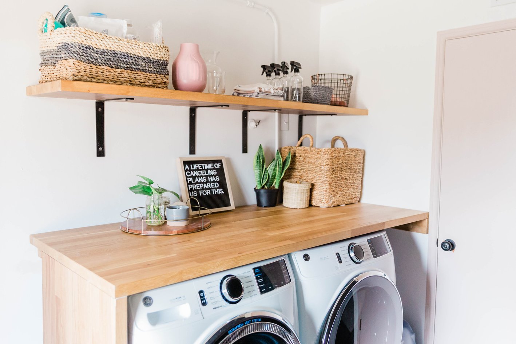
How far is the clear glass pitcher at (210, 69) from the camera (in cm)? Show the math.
Endpoints: (209, 50), (213, 93)
Real size ≈ 19.6 cm
Size in the image = sqrt((213 - 209)^2 + (93 - 50)^2) = 43 px
Focal length ≈ 410 px
Distance from the camera = focal length * real size / size in the image = 410 * 19.6 / 43 = 186.9 cm
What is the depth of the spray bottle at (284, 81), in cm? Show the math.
Endpoints: (285, 61), (285, 100)
Real size ≈ 20.9 cm
Size in the image = 100 - 61 = 39 px
Distance from the camera = focal length * real size / size in the image = 410 * 20.9 / 39 = 219.7 cm
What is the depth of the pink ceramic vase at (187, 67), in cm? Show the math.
Endpoints: (189, 42), (189, 91)
Real size ≈ 19.8 cm
Size in the image = 91 - 42 = 49 px
Distance from the camera = focal length * real size / size in the image = 410 * 19.8 / 49 = 165.7 cm
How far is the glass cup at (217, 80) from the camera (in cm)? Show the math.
Endpoints: (216, 70), (216, 94)
Real size ≈ 10.8 cm
Size in the image = 94 - 70 = 24 px
Distance from the camera = focal length * real size / size in the image = 410 * 10.8 / 24 = 184.5 cm
